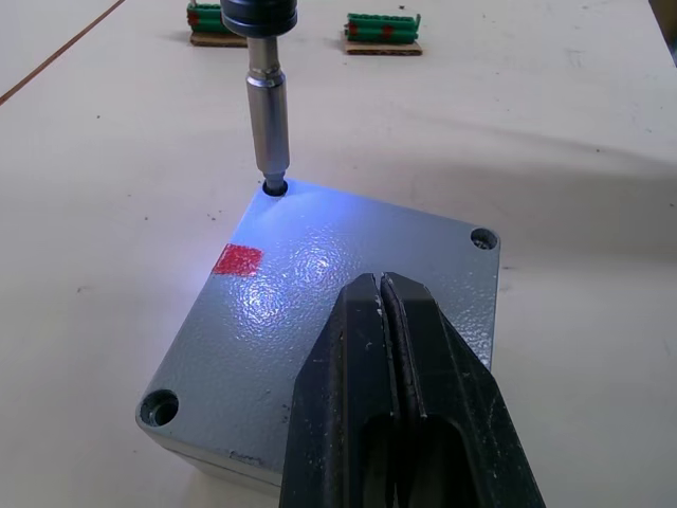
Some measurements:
What is the distance between the lid at 317,318 and point 135,198, measured point to point (cm)? Leave out the unit.

12.3

Determine whether point 86,290 is positioned at a distance of less than 30 cm from the camera. Answer yes or no.

Yes.

Which is farther out, point 308,285 or point 135,198?

point 135,198

camera to point 540,67 distance pls
Use cm. Leave out the unit.

27.9

From the camera's point of view, which is nearer: point 395,356 or point 214,286?

point 395,356

What's the depth to the lid at 317,318 (cm)? Leave out the unit.

10.1

